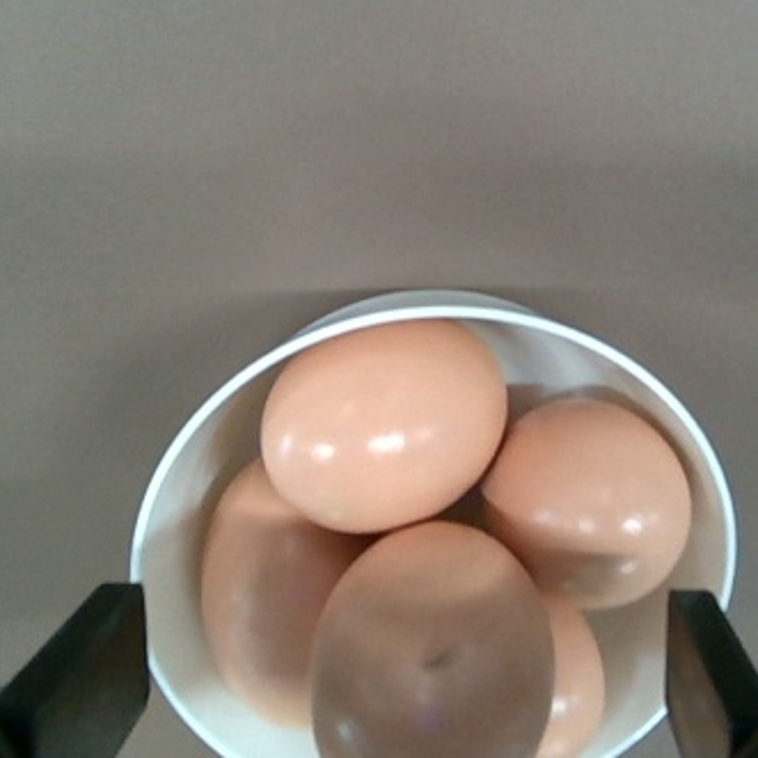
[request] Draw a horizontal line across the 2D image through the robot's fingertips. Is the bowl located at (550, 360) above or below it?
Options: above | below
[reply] above
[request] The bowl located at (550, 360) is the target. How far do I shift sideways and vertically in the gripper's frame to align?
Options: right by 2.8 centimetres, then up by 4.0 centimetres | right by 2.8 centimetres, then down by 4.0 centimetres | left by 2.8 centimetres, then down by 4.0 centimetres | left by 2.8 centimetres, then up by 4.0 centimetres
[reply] right by 2.8 centimetres, then up by 4.0 centimetres
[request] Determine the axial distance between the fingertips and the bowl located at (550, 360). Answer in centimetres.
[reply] 3.0 centimetres
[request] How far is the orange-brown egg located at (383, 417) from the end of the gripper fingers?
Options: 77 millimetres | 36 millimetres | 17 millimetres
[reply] 36 millimetres
